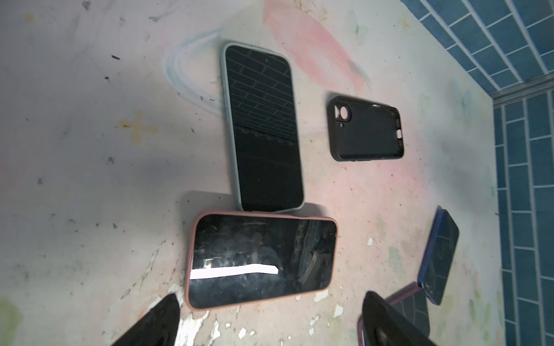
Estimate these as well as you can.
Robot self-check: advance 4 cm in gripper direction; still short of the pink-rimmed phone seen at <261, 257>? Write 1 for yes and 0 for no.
1
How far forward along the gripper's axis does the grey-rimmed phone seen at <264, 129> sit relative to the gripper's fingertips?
12.8 cm
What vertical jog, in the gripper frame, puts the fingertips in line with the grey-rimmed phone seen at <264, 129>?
5.2 cm up
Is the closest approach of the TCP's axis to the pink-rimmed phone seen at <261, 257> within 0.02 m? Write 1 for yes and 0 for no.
0
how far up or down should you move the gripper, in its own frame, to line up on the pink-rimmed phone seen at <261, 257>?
4.2 cm down
